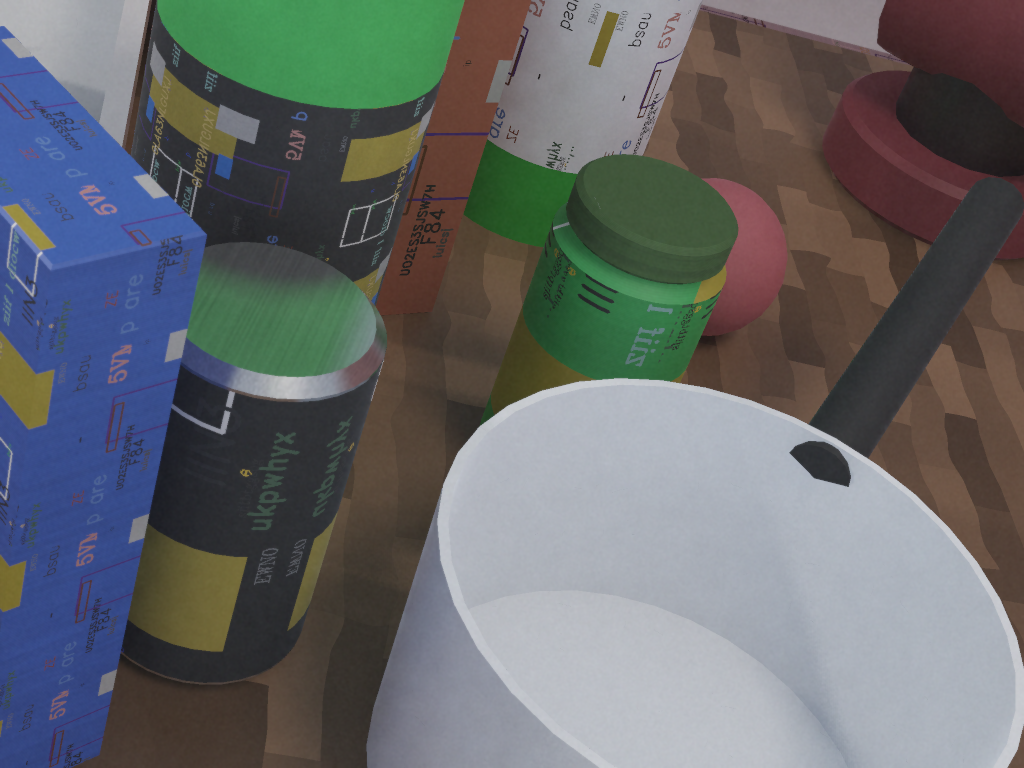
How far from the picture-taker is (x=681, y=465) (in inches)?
21.19

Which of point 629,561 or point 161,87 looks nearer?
point 161,87

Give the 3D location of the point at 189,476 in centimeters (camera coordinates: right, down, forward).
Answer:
(-8.6, 2.5, 44.4)

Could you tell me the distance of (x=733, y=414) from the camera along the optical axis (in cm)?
52.5

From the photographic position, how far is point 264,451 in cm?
43.7

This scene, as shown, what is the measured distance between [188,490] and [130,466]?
54 mm

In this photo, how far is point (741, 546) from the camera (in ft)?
1.810

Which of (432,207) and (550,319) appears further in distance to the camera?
(432,207)

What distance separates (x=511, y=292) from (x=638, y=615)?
0.185m

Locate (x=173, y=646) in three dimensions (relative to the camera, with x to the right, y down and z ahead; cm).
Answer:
(-9.8, 7.6, 48.3)

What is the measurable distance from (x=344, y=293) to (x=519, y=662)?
0.146 m

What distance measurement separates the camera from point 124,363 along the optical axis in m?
0.369

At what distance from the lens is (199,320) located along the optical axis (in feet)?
1.425

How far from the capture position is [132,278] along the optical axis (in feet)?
1.157

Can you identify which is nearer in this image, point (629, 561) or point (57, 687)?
point (57, 687)

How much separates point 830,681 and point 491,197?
0.915 feet

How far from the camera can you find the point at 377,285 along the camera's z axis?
54.3cm

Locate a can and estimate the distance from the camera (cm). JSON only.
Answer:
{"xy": [252, 462], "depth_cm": 43.9}
